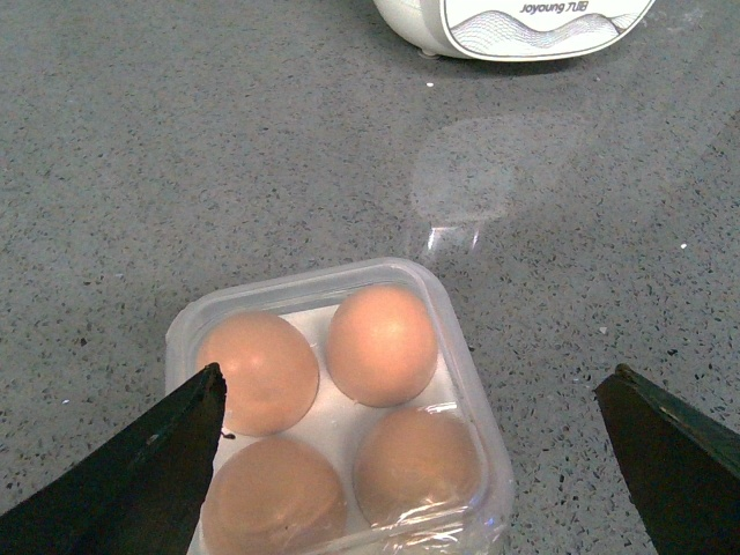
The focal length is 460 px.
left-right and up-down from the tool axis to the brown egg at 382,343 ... 0.005 m left; 0.023 m down
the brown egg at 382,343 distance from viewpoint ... 0.150 m
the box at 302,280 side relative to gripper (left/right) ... left
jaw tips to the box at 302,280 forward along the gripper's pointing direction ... 0.057 m
